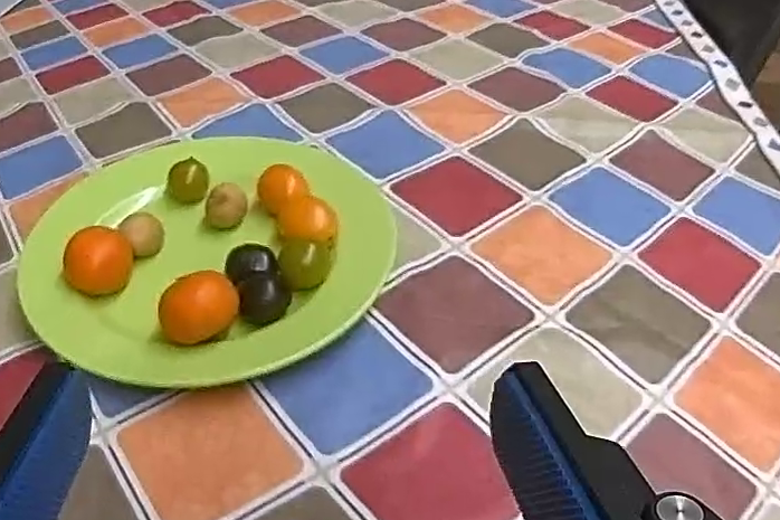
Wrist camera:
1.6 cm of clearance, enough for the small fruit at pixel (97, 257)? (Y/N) N
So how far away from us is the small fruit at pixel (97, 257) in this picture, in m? 0.363 m
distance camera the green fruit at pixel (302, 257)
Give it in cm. 36.5 cm
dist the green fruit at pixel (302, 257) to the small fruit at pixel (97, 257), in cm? 11.1 cm
